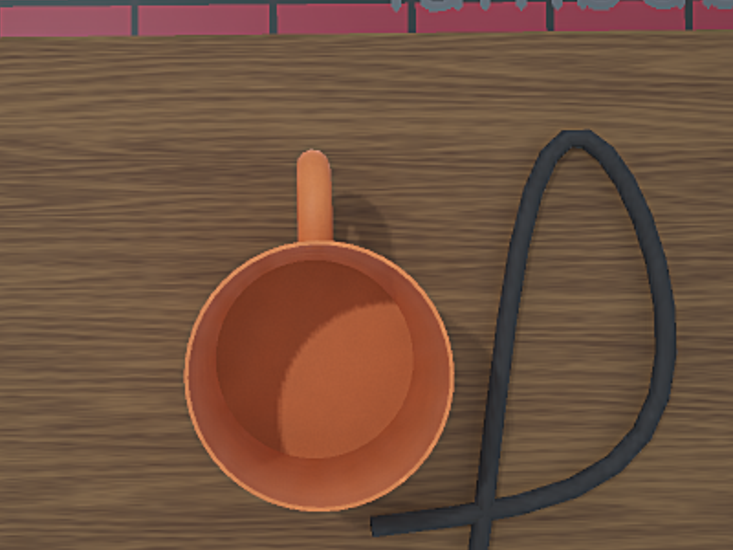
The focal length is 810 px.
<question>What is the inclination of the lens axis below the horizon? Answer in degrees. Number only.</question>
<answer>85</answer>
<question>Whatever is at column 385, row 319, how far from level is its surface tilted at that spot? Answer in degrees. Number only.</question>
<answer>0</answer>
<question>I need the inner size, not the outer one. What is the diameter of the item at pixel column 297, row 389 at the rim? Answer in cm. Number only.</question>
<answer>7</answer>
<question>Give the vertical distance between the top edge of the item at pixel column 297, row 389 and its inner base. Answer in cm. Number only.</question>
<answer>6</answer>
